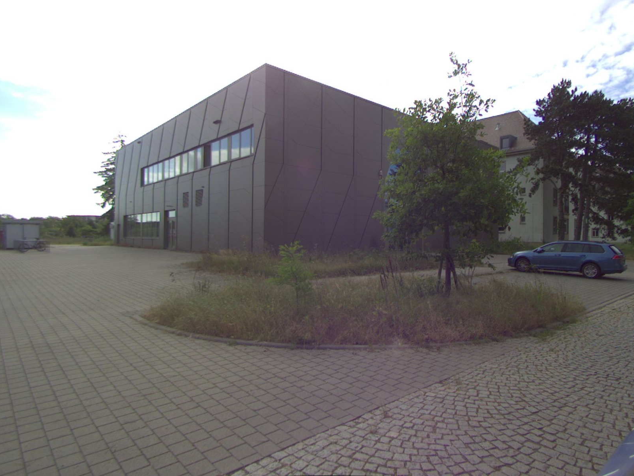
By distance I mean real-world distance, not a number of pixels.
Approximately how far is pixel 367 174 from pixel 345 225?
3.83 metres

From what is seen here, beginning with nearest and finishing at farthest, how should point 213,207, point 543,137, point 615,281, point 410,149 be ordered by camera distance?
point 410,149
point 615,281
point 213,207
point 543,137

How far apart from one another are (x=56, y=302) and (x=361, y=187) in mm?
19494

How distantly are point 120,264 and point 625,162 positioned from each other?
44799 millimetres

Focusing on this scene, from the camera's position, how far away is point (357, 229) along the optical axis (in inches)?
990

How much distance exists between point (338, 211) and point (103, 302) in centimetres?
1692

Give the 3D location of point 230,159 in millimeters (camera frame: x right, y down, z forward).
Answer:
(-5156, -4504, 23596)

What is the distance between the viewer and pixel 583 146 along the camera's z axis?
3760cm

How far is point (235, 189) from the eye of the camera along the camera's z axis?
23143mm

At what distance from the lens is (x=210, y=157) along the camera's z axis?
26.0m

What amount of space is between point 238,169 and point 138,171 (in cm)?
1841

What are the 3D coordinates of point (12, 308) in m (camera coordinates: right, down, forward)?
(-5.87, 1.31, 7.81)

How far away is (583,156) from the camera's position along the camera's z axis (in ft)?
126

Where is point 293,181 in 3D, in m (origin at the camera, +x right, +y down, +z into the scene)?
(-1.32, -3.00, 21.86)

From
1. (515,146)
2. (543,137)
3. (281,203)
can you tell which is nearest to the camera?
(281,203)

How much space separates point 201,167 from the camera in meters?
26.9

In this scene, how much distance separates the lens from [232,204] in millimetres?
23419

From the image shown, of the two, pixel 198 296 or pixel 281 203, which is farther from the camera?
pixel 281 203

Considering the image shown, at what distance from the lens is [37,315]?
280 inches

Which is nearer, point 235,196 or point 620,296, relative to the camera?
point 620,296

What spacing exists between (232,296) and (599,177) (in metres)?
49.1

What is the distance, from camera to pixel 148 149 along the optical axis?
34.8 m

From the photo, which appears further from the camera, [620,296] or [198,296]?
[620,296]
